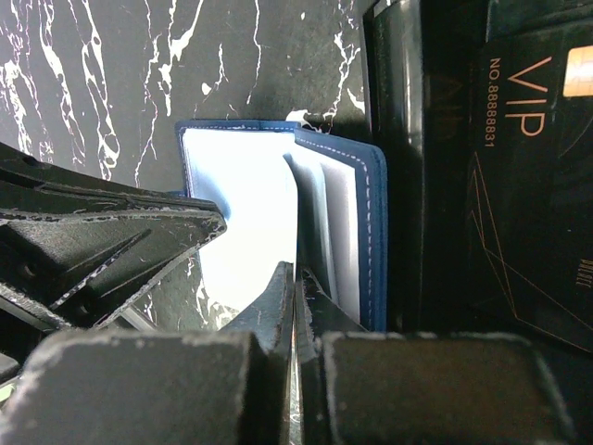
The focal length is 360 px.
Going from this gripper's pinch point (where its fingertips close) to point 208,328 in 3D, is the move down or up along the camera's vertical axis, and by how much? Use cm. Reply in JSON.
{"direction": "down", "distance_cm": 5.1}

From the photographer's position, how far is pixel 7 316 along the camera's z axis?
144 mm

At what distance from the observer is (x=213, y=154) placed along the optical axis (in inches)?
6.93

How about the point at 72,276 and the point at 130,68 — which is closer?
the point at 72,276

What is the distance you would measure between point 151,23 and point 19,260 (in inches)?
5.13

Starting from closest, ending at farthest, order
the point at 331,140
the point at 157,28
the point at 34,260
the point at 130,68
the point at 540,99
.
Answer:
the point at 540,99 < the point at 331,140 < the point at 34,260 < the point at 157,28 < the point at 130,68

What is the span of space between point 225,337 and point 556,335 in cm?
10.9

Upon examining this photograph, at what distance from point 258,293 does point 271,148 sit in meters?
0.079

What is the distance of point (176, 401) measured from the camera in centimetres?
3.1

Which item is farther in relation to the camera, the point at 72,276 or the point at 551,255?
the point at 72,276

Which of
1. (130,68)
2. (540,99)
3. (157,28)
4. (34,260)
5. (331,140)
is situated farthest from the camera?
(130,68)

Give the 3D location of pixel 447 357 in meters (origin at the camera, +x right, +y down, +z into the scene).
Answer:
(0.014, 0.012, 0.033)

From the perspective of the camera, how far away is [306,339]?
0.246 ft

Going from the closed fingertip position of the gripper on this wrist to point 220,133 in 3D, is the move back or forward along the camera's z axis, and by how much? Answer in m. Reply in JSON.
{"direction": "forward", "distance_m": 0.019}

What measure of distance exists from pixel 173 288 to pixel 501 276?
21.3cm

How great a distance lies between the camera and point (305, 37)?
0.139 m

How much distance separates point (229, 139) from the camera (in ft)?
0.549

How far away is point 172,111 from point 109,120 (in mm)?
68

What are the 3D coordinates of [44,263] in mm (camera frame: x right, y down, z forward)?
(-105, 15, 147)

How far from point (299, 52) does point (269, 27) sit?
0.059 feet

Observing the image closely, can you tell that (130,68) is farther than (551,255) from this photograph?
Yes

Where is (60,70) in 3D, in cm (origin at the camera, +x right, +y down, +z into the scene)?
(-16.9, -10.9, 25.3)

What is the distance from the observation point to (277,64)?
0.491 ft

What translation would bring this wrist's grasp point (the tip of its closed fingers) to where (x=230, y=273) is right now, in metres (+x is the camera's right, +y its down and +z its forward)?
(-0.037, 0.007, 0.054)

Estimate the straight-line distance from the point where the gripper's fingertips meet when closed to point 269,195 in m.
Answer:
0.040

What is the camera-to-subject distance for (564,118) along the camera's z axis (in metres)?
0.090

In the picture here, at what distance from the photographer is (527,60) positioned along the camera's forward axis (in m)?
0.093
